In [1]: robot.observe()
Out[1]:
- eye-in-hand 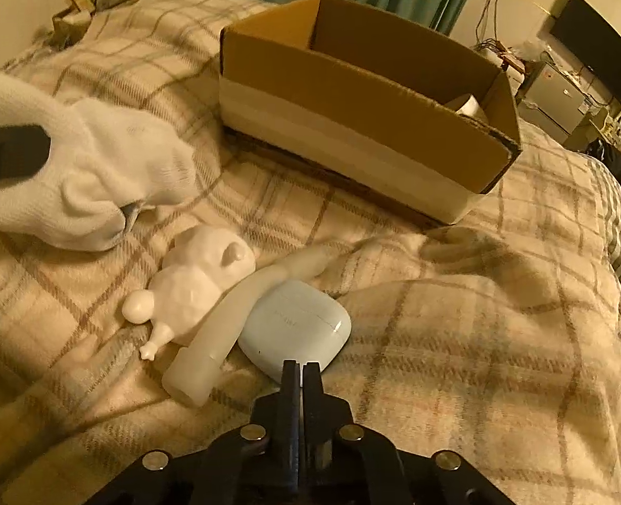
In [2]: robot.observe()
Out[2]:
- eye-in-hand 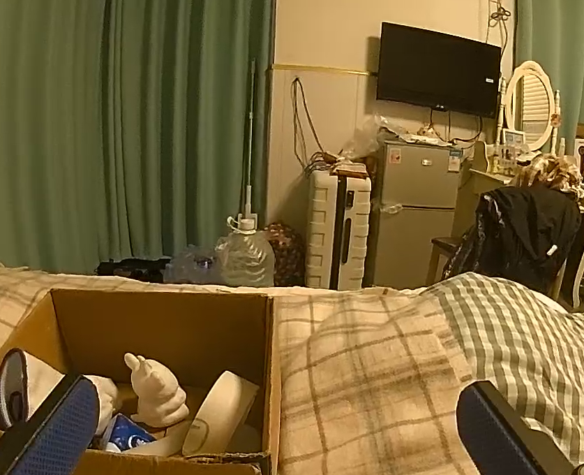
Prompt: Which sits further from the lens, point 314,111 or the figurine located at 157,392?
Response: point 314,111

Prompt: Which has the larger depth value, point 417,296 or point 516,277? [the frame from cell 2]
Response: point 516,277

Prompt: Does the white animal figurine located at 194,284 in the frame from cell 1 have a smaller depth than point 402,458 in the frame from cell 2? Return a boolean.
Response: true

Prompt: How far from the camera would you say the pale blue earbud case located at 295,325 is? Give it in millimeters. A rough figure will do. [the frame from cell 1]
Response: 139

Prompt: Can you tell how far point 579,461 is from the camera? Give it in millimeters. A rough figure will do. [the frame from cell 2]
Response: 260

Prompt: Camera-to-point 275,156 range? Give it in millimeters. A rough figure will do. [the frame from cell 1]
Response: 251

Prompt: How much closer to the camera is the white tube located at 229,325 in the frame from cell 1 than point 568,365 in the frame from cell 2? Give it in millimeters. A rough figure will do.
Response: 228

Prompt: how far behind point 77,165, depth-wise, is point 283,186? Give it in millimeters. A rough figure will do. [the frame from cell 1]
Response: 161

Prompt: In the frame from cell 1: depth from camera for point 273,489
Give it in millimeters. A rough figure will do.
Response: 57

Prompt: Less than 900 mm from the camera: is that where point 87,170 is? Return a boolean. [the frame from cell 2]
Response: false

